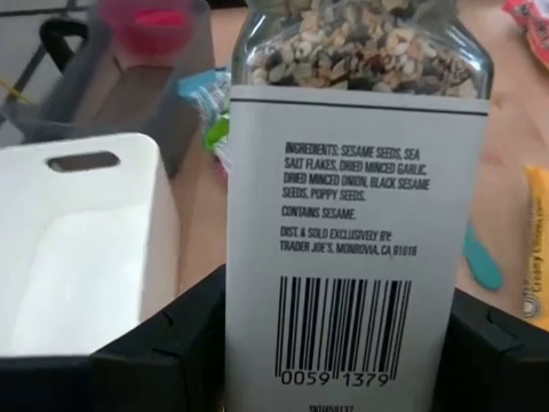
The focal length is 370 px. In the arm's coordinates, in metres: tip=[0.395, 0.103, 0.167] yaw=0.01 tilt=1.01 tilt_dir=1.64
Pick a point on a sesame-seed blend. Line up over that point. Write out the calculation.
Sesame-seed blend: at (357, 206)
Going straight down, the gripper lands at: (309, 274)
Offset right in the image ≈ 0.008 m
Offset up in the image ≈ -0.013 m (as if seen from straight overhead; perspective puts the point's pixel above the landing spot)
Image right, in the arm's axes = (cos(yaw), sin(yaw)) = (cos(0.01), sin(0.01)) = (1.000, 0.010)
Image up, in the arm's axes = (-sin(yaw), cos(yaw)) = (-0.010, 1.000)
Move = offset right × image right + offset up × image up = 0.008 × (1.000, 0.010) + (-0.013) × (-0.010, 1.000) = (0.008, -0.013) m
Target = tip + move = (0.395, 0.103) + (0.008, -0.013) = (0.403, 0.090) m
Length of the move = √(0.008² + (-0.013)²) = 0.015 m
Already lined up (within 0.02 m)? 0.015 < 0.02, so yes
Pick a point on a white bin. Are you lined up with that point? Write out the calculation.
White bin: at (66, 269)
Going straight down, the gripper lands at: (309, 274)
Offset right in the image ≈ -0.197 m
Offset up in the image ≈ 0.094 m
Image right, in the arm's axes = (cos(yaw), sin(yaw)) = (cos(0.01), sin(0.01)) = (1.000, 0.010)
Image up, in the arm's axes = (-sin(yaw), cos(yaw)) = (-0.010, 1.000)
Move = offset right × image right + offset up × image up = -0.197 × (1.000, 0.010) + 0.094 × (-0.010, 1.000) = (-0.198, 0.092) m
Target = tip + move = (0.395, 0.103) + (-0.198, 0.092) = (0.197, 0.195) m
Length of the move = √((-0.198)² + 0.092²) = 0.218 m
Lined up (within 0.02 m)? 0.218 ≥ 0.02, so no
